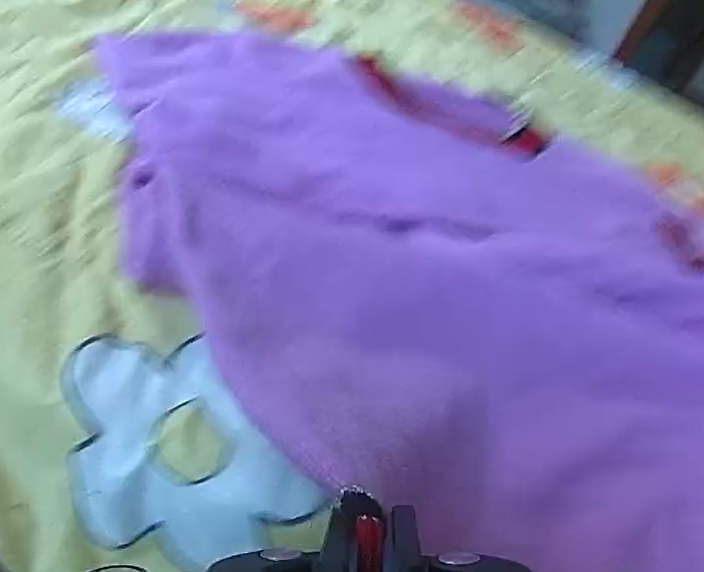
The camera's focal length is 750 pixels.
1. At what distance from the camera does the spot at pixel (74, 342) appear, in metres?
From where the picture was taken, the spot at pixel (74, 342) is about 0.263 m away.
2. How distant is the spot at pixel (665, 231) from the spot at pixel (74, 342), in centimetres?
The actual distance between the spot at pixel (74, 342) and the spot at pixel (665, 231) is close to 45.2 cm.
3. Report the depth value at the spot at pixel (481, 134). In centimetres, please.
In camera coordinates, the spot at pixel (481, 134) has a depth of 55.9 cm.
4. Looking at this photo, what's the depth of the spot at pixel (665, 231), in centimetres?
The depth of the spot at pixel (665, 231) is 54.7 cm.
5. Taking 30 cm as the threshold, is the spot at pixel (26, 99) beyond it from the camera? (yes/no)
yes
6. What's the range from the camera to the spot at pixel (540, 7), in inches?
The spot at pixel (540, 7) lies at roughly 87.0 in from the camera.
